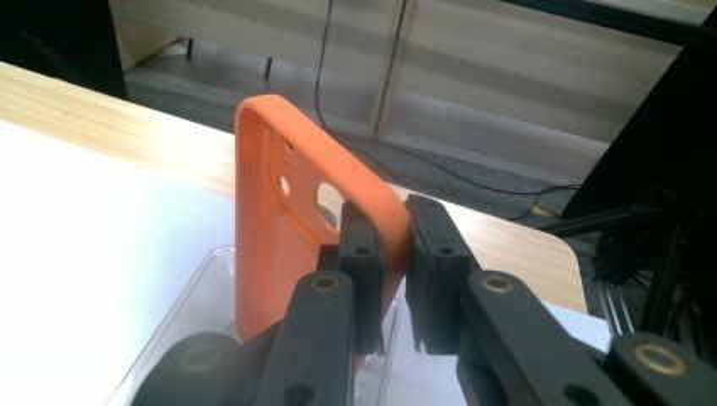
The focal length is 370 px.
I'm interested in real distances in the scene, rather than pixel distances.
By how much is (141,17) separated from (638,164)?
5.908ft

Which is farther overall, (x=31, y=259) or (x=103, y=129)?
(x=103, y=129)

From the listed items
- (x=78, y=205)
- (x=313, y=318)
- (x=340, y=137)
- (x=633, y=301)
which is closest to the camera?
(x=313, y=318)

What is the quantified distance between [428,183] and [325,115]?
559mm

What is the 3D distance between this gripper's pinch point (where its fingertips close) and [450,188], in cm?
143.1

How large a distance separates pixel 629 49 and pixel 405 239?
1418 mm

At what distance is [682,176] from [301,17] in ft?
4.085

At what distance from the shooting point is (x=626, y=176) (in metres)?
1.064

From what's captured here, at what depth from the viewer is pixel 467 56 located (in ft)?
4.152

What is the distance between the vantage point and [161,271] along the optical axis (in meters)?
0.252

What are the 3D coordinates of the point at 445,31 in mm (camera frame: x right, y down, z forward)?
(294, -573, 1227)

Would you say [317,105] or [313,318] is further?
[317,105]

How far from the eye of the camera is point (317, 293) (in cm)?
6.6

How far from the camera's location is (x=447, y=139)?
66.16 inches

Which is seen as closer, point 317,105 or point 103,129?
point 103,129

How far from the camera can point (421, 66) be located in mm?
1327

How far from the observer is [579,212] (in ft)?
3.985

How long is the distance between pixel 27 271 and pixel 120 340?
0.085 metres

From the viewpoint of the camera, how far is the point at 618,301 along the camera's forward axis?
1202mm

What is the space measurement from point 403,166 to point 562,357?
1.508m

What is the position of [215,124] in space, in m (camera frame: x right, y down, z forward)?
(-0.585, -0.320, 1.510)

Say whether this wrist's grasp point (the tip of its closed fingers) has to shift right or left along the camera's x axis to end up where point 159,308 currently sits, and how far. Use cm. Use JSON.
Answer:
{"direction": "left", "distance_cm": 13.6}

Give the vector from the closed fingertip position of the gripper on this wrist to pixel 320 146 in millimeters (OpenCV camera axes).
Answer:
(-19, -22, -10)

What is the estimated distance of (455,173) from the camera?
1566mm

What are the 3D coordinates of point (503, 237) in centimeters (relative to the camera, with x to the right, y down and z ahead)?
(14.1, 3.5, 35.7)

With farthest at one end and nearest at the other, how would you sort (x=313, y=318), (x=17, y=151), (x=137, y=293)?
(x=17, y=151) → (x=137, y=293) → (x=313, y=318)

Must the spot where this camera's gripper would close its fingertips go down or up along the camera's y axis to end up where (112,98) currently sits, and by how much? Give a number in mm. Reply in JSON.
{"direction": "up", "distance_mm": 124}
